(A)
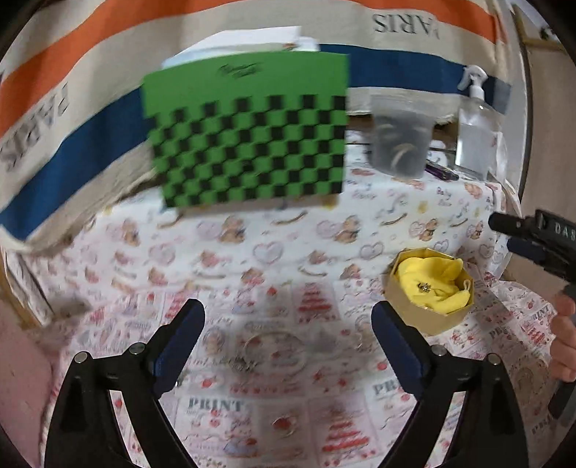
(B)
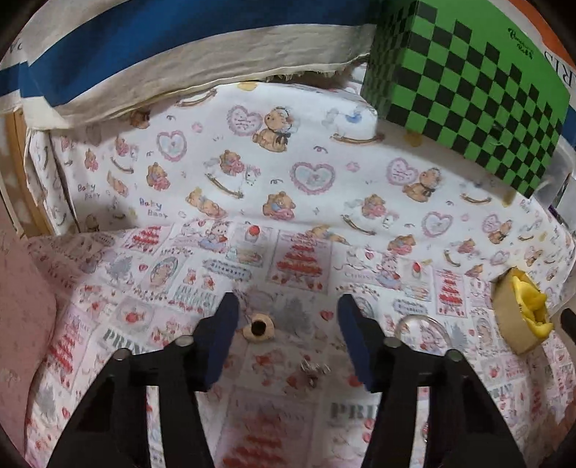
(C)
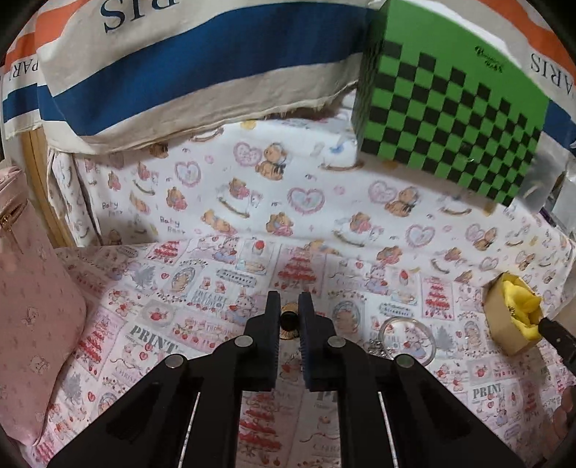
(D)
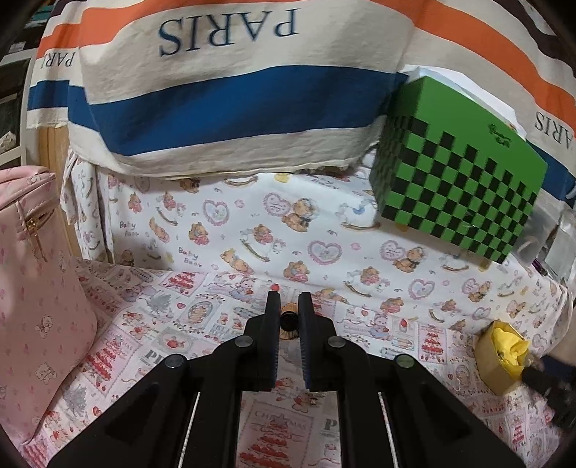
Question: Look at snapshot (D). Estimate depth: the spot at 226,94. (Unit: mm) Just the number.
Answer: 162

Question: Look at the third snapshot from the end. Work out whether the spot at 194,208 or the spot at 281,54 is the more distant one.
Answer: spot at 194,208

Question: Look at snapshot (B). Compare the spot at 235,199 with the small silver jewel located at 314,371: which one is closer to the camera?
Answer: small silver jewel located at 314,371

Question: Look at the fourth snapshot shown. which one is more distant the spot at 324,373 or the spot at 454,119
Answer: spot at 454,119

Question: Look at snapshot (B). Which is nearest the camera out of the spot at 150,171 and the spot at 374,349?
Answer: spot at 374,349

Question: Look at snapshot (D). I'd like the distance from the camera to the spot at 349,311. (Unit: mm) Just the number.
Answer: 257

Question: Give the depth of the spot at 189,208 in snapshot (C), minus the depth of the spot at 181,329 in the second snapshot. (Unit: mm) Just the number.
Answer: 116

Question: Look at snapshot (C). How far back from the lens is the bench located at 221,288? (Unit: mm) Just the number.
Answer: 215

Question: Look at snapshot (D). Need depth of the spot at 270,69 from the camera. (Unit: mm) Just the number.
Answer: 152

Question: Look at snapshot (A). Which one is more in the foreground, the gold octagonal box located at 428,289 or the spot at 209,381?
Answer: spot at 209,381

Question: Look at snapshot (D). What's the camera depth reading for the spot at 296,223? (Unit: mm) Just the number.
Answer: 235

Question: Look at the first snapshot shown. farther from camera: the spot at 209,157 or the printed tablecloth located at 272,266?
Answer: printed tablecloth located at 272,266

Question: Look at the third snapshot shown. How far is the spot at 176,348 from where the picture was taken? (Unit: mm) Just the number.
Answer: 157

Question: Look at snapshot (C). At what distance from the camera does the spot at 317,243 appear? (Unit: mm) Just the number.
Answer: 250

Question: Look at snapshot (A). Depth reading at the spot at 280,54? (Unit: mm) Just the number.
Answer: 135

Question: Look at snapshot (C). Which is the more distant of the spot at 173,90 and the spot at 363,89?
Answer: spot at 363,89

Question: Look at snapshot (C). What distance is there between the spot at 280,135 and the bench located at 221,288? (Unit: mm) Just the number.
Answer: 157

